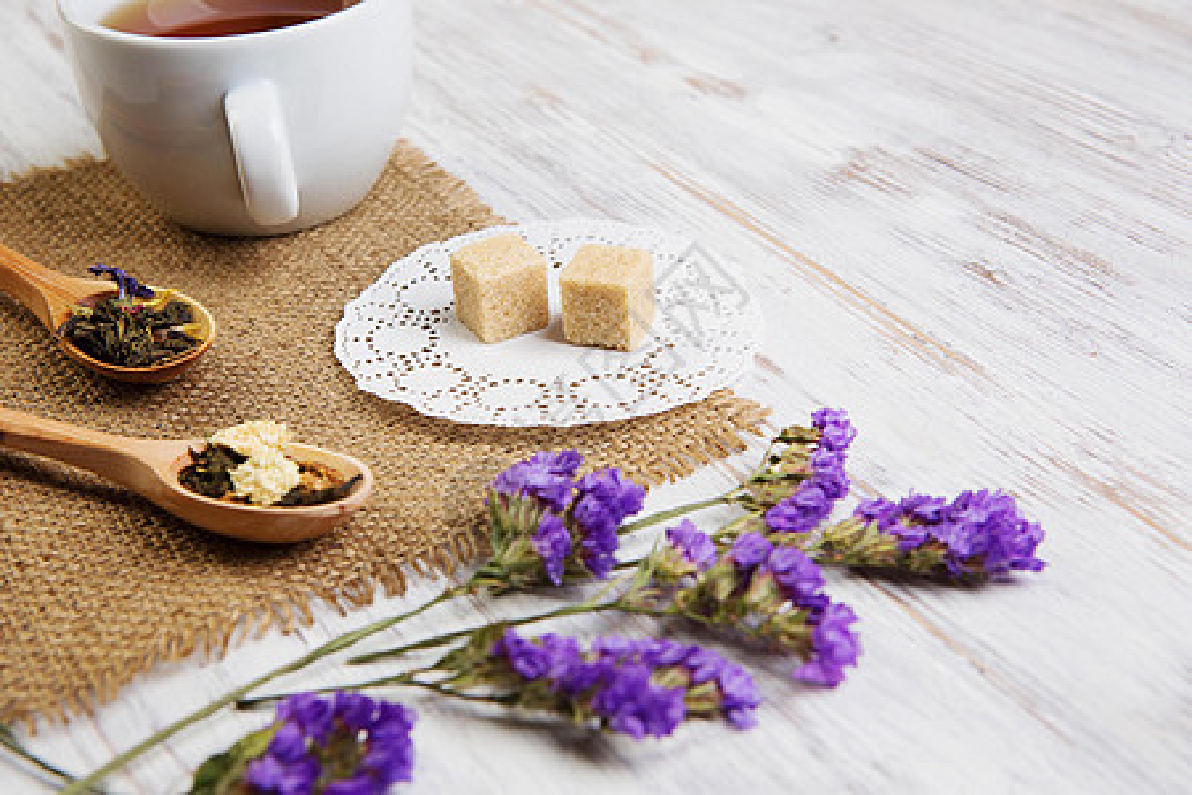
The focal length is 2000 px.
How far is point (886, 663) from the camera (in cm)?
37.4
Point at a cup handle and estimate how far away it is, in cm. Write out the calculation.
Pixel: (260, 152)
Edges: (247, 86), (276, 223)
Span in pixels = sqrt((276 - 247)^2 + (223 - 86)^2) = 140 px
Physical span ≈ 3.3 cm
Depth = focal length * physical span / span in pixels = 2000 * 3.3 / 140 = 47.1 cm
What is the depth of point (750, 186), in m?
0.528
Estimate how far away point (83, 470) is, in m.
0.418
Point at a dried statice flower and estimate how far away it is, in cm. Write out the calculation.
Pixel: (613, 682)
Edges: (448, 663), (758, 698)
Span in pixels = sqrt((758 - 448)^2 + (698 - 663)^2) = 312 px
Physical span ≈ 5.6 cm
Depth = focal length * physical span / span in pixels = 2000 * 5.6 / 312 = 35.9 cm
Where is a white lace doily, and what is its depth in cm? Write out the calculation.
Pixel: (544, 364)
Edges: (337, 348), (756, 327)
Span in pixels = sqrt((756 - 337)^2 + (348 - 327)^2) = 420 px
Physical span ≈ 9.3 cm
Depth = focal length * physical span / span in pixels = 2000 * 9.3 / 420 = 44.3 cm
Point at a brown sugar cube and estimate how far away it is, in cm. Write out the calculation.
Pixel: (499, 287)
Edges: (475, 242), (523, 332)
Span in pixels = sqrt((523 - 475)^2 + (332 - 242)^2) = 102 px
Physical span ≈ 2.3 cm
Depth = focal length * physical span / span in pixels = 2000 * 2.3 / 102 = 45.1 cm
